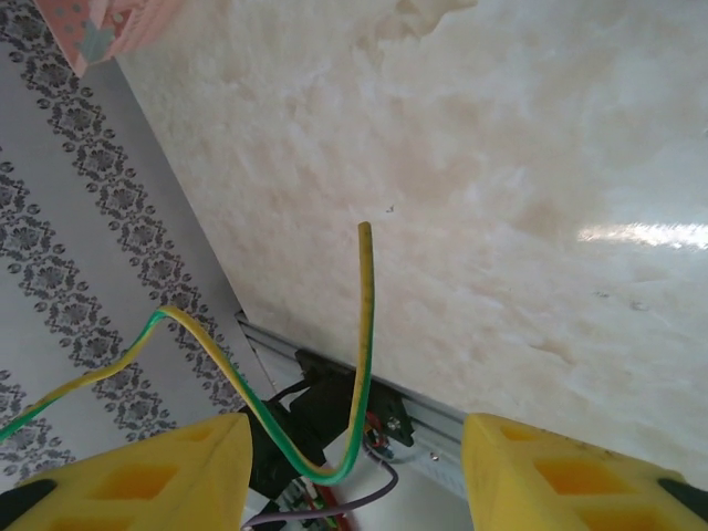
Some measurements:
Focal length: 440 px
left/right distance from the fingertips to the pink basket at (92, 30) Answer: Around 189 millimeters left.
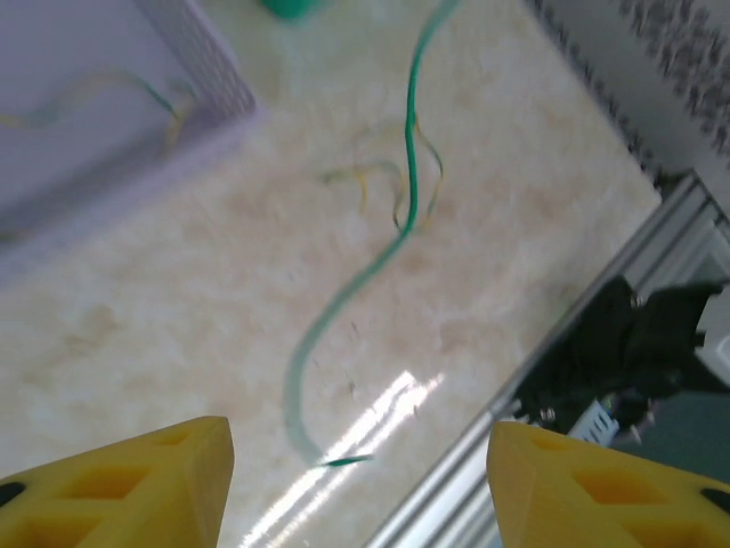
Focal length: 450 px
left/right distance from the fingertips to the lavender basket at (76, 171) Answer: Around 223 millimeters left.
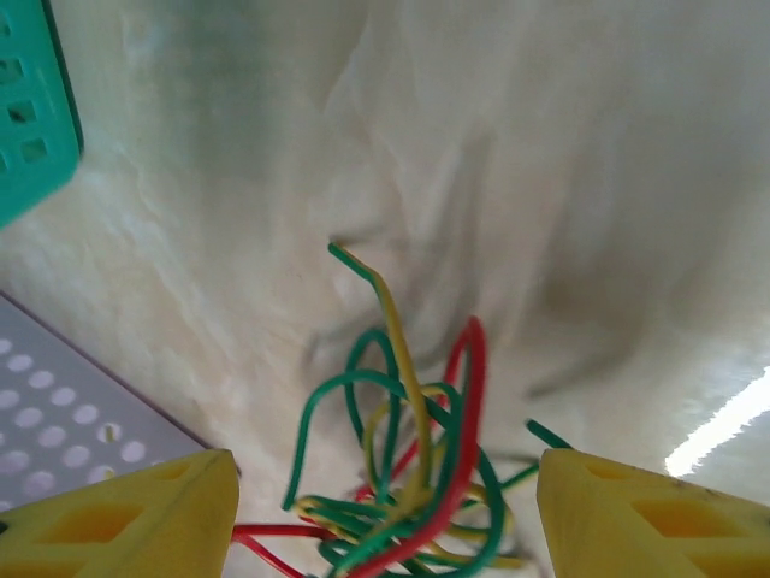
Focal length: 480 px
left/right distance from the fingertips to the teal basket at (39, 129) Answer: Around 101 millimeters left.
